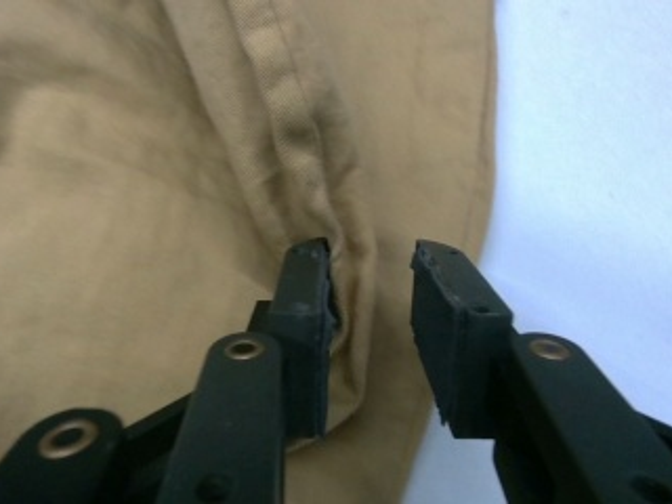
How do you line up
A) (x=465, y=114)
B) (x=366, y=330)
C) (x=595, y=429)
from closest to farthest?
(x=595, y=429), (x=366, y=330), (x=465, y=114)

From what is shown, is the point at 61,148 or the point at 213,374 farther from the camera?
the point at 61,148

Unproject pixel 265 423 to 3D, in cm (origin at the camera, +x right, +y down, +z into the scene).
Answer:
(-0.8, 2.1, 5.5)

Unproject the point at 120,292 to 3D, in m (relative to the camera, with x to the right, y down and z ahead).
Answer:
(-0.045, 0.009, 0.094)

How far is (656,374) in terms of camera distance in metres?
0.126

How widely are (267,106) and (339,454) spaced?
0.076 meters

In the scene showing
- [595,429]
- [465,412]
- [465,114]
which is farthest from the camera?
[465,114]

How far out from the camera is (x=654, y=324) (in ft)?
0.432

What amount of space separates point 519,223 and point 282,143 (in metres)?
0.080

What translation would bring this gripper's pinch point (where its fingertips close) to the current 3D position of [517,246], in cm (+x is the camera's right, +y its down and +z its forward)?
(4.6, -0.8, 2.4)

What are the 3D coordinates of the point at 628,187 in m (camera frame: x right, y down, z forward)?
(0.095, -0.021, 0.148)

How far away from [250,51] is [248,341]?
0.234ft

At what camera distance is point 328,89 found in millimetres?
109

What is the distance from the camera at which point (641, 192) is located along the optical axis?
5.82 inches

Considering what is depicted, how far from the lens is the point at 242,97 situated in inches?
4.20

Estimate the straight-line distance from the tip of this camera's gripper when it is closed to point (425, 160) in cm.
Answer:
3.7

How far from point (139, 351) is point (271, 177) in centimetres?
4.6

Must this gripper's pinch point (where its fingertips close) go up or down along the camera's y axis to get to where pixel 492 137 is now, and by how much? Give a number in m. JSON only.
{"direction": "up", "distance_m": 0.039}

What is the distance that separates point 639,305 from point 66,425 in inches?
5.70

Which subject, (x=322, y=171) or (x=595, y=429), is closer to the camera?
(x=595, y=429)

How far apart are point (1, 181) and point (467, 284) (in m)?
0.099

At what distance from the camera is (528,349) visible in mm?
69

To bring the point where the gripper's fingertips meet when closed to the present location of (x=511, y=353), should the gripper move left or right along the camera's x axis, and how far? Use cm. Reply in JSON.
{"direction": "right", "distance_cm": 1.9}

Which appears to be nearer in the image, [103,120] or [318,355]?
[318,355]

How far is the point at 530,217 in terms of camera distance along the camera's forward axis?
14.1 cm

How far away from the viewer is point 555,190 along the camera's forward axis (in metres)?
0.145

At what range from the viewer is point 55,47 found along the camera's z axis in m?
0.101
